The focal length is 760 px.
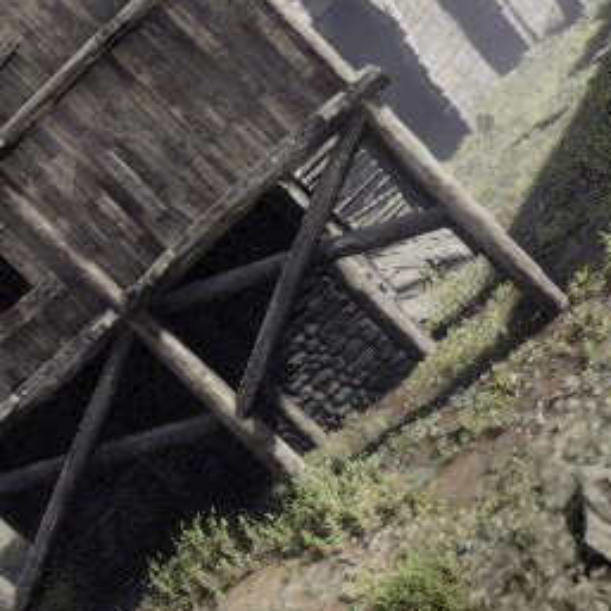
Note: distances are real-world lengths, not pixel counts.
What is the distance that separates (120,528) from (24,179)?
692 centimetres

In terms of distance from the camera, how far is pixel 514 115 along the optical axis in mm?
22500

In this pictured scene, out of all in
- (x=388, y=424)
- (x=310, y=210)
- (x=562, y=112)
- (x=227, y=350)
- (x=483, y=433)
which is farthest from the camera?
(x=562, y=112)

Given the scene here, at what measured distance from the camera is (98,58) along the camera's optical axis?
1053 centimetres

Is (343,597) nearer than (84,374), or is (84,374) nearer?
(343,597)

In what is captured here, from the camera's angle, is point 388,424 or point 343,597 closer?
point 343,597

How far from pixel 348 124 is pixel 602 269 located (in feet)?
14.4

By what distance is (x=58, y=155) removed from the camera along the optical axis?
10848mm

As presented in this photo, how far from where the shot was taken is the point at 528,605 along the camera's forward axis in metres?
7.44

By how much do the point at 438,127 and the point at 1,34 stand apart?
18.3 metres

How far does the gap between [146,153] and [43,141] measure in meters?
1.43

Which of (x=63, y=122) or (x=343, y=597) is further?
(x=63, y=122)

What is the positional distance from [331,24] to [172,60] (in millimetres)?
18050

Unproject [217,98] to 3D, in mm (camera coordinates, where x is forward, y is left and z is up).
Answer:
(10726, 1230, 2972)

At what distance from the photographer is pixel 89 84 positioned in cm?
1066

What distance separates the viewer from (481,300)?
14.0m

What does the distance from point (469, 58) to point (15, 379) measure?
19842mm

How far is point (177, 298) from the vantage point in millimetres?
11480

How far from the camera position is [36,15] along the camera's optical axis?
34.4 feet

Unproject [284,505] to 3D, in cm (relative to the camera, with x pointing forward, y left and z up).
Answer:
(1178, 30, -299)

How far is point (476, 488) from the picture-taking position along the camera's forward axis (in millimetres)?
9566

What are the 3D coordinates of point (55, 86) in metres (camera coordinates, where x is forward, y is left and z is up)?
(10.57, 3.44, 3.07)

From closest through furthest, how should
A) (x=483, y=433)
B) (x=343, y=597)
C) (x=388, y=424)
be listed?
(x=343, y=597), (x=483, y=433), (x=388, y=424)
